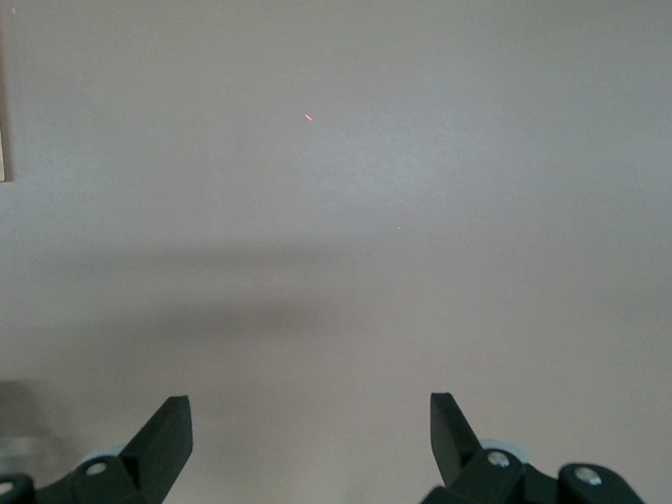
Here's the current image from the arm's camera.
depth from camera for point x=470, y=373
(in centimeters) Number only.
59.4
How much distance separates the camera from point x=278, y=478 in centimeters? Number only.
61.6
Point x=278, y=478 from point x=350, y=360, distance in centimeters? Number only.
21.8
